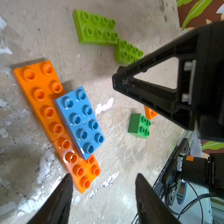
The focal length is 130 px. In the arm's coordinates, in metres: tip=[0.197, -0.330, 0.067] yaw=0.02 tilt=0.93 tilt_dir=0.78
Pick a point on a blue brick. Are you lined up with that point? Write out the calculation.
Blue brick: at (79, 122)
Going straight down, the gripper lands at: (74, 167)
Gap right in the picture ≈ -0.002 m
Gap up in the picture ≈ 0.043 m
Picture right, in the arm's axes = (cos(yaw), sin(yaw)) = (cos(0.02), sin(0.02)) = (1.000, 0.020)
Picture up, in the arm's axes = (-sin(yaw), cos(yaw)) = (-0.020, 1.000)
Move = gap right * picture right + gap up * picture up = -0.002 * (1.000, 0.020) + 0.043 * (-0.020, 1.000) = (-0.003, 0.043) m
Target = tip + move = (0.197, -0.330) + (-0.003, 0.043) = (0.194, -0.287) m
Distance to move = sqrt((-0.003)^2 + 0.043^2) = 0.043 m
Lined up (within 0.02 m)? 0.043 >= 0.02, so no
